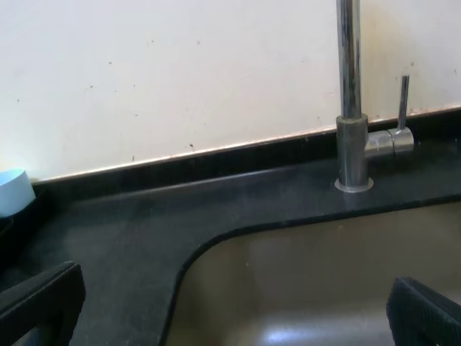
### How far ahead along the tool axis is the faucet from the TCP? Roughly is fine.
Roughly 0.29 m.

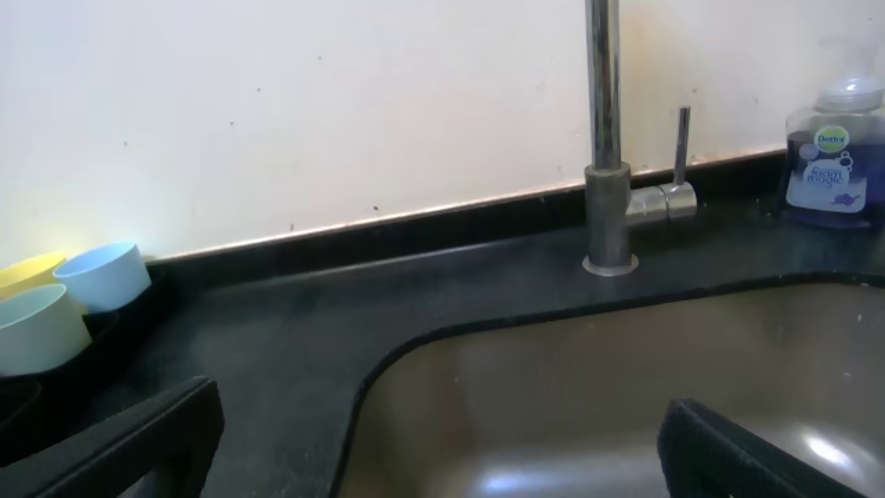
### How far ahead along the tool axis is the faucet from the TCP? Roughly is fine.
Roughly 0.29 m.

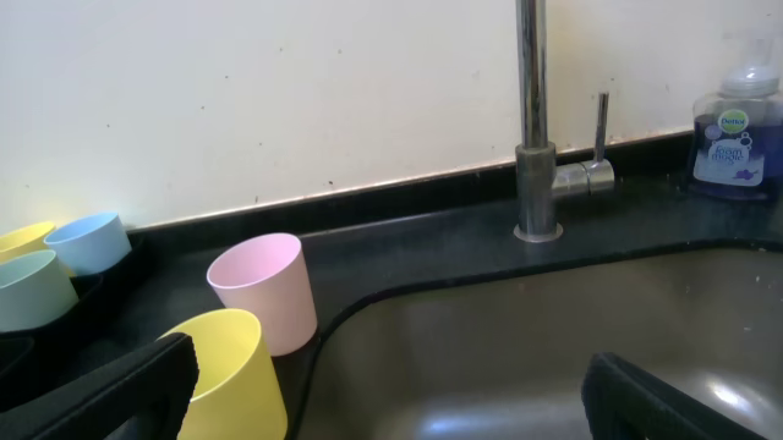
### How far ahead along the tool axis is the tap from the TCP? Roughly is fine.
Roughly 0.29 m.

